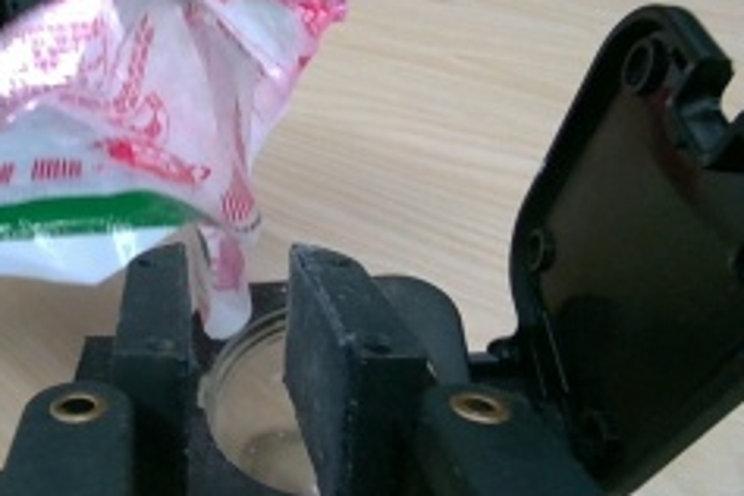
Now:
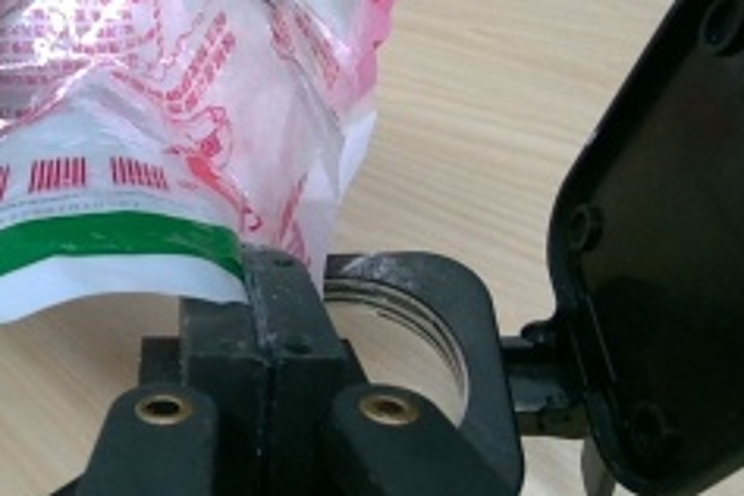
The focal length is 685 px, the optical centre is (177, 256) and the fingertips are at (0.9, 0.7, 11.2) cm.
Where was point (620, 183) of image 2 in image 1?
[567, 209]
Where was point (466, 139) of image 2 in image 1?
[450, 162]
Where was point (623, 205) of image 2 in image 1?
[571, 229]
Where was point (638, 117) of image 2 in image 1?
[579, 148]
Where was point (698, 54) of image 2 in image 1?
[624, 92]
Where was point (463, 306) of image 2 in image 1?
[434, 324]
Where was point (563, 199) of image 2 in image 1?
[520, 223]
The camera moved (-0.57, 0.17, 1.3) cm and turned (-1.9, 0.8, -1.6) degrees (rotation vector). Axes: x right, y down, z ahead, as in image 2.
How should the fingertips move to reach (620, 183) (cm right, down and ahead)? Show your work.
In image 1: (567, 209)
Lens distortion: small
Corrected for the turn = (567, 209) rotated by (1.9, -0.8, 1.6) degrees = (557, 197)
Parallax in x = 557 − 620 = -63 px
Pixels from centre = 557 − 177 = 380 px
Depth = (focal length × move right − pixels from centre × move ahead) / parallax = (685 × (-0.57) − 380 × 1.3) / (-63) = (-390.45 − 494) / (-63) = -884.45 / (-63) = 14.0 cm
Right of the camera = (x − centre x) × depth / focal length = (620 − 177) × 14.0 / 685 = 9.1 cm
Down from the camera = (y − centre y) × depth / focal length = (183 − 256) × 14.0 / 685 = -1.5 cm
From the fingertips = (right, down, depth) − fingertips = (9.1, -1.5, 14.0) − (0.9, 0.7, 11.2) = (8.2, -2.2, 2.8) cm
Would the fingertips close on that exact spot? no
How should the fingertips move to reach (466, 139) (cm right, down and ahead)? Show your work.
In image 1: (450, 162)
Lens distortion: small
Corrected for the turn = (450, 162) rotated by (1.9, -0.8, 1.6) degrees = (443, 147)
Parallax in x = 443 − 466 = -23 px
Pixels from centre = 443 − 177 = 266 px
Depth = (focal length × move right − pixels from centre × move ahead) / parallax = (685 × (-0.57) − 266 × 1.3) / (-23) = (-390.45 − 345.8) / (-23) = -736.25 / (-23) = 32.0 cm
Right of the camera = (x − centre x) × depth / focal length = (466 − 177) × 32.0 / 685 = 13.5 cm
Down from the camera = (y − centre y) × depth / focal length = (139 − 256) × 32.0 / 685 = -5.5 cm
From the fingertips = (right, down, depth) − fingertips = (13.5, -5.5, 32.0) − (0.9, 0.7, 11.2) = (12.6, -6.2, 20.8) cm
Would the fingertips close on that exact spot? no
